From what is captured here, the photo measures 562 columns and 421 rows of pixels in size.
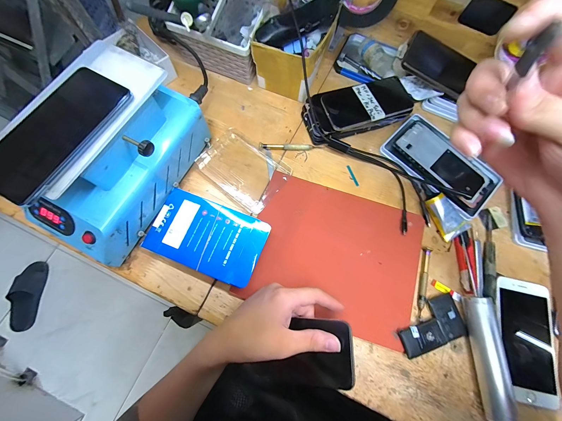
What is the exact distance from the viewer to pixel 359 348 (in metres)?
0.329

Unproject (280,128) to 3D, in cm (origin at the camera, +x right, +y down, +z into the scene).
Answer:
(-0.2, -14.5, 42.5)

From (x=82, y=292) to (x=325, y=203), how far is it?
1.238m

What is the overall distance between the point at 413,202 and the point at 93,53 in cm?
48.2

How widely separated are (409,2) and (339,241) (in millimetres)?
411

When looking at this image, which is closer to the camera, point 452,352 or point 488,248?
point 452,352

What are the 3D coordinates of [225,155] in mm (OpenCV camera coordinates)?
(-94, -93, 406)

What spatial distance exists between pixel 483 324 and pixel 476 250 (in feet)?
0.344

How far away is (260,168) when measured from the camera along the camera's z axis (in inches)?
15.76

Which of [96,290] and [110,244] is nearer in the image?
[110,244]

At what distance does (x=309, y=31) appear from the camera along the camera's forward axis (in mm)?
372

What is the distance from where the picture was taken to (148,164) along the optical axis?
0.310 m

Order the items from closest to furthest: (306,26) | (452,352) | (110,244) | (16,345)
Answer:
(110,244) → (452,352) → (306,26) → (16,345)

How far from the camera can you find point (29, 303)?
1011 millimetres

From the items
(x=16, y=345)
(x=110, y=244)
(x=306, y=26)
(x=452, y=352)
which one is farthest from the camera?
(x=16, y=345)

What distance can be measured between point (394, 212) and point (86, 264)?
134.3cm

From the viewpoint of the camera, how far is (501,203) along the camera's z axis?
38.8 cm

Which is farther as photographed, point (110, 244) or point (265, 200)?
point (265, 200)

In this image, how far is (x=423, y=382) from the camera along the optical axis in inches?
12.58

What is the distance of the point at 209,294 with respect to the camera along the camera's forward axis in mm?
343

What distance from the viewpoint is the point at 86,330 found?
1.019 meters

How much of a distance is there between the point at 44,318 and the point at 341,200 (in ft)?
4.432

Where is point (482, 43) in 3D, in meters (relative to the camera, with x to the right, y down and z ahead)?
(0.335, -0.278, 0.399)
